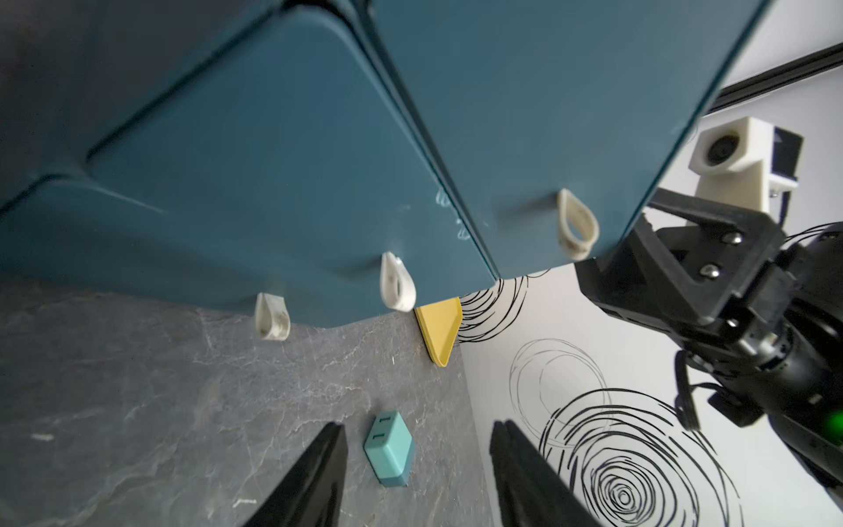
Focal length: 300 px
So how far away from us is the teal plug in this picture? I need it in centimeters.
Somewhere near 25.5 cm.
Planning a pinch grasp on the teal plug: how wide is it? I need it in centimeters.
Probably around 4.6 cm.
